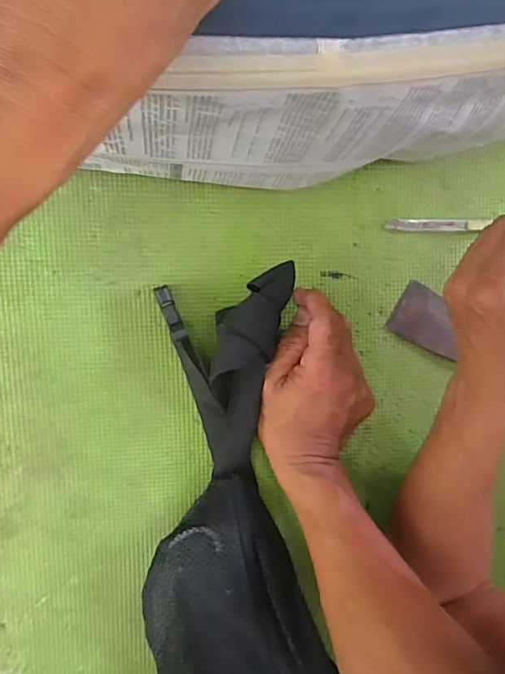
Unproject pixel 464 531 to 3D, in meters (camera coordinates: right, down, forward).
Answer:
(0.163, 0.150, 0.394)

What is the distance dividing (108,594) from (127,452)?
0.422 feet

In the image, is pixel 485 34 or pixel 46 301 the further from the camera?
pixel 46 301

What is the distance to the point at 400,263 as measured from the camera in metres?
0.450

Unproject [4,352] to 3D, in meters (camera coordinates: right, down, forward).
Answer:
(-0.193, 0.012, 0.398)

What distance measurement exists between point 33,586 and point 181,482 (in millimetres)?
150

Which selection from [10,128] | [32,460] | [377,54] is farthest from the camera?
[32,460]

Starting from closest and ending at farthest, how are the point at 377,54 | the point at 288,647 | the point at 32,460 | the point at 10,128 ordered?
the point at 10,128, the point at 377,54, the point at 288,647, the point at 32,460

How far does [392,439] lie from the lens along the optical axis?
1.539 ft

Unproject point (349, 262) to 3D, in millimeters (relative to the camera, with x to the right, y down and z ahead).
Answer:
(84, -64, 444)

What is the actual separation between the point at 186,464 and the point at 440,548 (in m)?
0.214

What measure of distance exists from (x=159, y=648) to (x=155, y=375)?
214mm

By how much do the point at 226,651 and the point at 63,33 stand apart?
40.6 cm

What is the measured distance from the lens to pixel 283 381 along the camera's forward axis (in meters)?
0.398

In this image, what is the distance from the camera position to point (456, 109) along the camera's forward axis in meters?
0.308

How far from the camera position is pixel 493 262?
0.327m

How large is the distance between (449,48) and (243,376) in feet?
0.825

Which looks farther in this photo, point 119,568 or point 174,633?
point 119,568

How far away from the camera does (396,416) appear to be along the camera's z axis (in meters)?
0.467

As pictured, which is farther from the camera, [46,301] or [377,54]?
[46,301]

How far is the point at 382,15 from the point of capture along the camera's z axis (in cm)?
23.4

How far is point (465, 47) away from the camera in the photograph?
0.252 metres

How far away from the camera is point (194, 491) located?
0.436 metres
